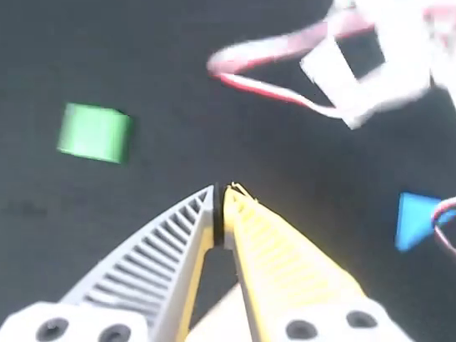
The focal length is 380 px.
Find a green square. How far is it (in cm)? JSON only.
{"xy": [93, 133], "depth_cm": 26.8}
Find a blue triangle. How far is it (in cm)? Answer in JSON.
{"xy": [413, 220], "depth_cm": 24.7}
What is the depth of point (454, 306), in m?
0.238
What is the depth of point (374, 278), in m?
0.244
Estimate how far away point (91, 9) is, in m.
0.287
